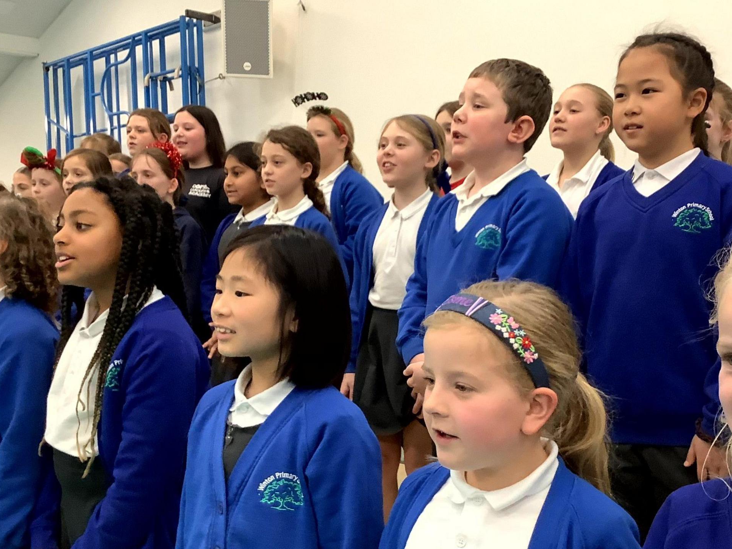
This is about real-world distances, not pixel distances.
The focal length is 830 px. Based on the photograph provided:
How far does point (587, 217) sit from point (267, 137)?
2019 mm

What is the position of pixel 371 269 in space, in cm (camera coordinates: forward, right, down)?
(316, 2, -2)

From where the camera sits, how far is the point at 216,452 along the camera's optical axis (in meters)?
1.65

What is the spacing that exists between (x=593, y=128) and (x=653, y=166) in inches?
48.8

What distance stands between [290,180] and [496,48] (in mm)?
2070

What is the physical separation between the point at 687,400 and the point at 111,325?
1358mm

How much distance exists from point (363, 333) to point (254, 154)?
1182mm

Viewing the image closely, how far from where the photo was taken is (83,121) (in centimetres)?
911

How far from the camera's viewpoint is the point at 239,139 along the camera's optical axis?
23.4 feet

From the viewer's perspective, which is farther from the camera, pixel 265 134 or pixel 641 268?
pixel 265 134

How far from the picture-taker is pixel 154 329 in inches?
79.2

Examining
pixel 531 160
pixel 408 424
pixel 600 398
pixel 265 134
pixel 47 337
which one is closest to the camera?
pixel 600 398

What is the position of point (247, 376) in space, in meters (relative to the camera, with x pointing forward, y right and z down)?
(1.77, -0.25, 0.22)

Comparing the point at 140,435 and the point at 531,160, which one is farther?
the point at 531,160

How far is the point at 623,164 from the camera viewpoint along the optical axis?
13.9ft

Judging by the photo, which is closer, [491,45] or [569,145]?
[569,145]

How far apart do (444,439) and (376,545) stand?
0.39 m

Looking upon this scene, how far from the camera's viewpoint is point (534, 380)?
1.34m

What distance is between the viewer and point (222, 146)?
180 inches

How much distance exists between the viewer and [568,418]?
140cm

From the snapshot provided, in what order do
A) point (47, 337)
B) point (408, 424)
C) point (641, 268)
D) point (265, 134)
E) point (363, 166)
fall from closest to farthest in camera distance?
1. point (641, 268)
2. point (47, 337)
3. point (408, 424)
4. point (265, 134)
5. point (363, 166)

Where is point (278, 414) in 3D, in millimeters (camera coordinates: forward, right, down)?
(1644, -173, 275)

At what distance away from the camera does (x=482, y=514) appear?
1288 mm
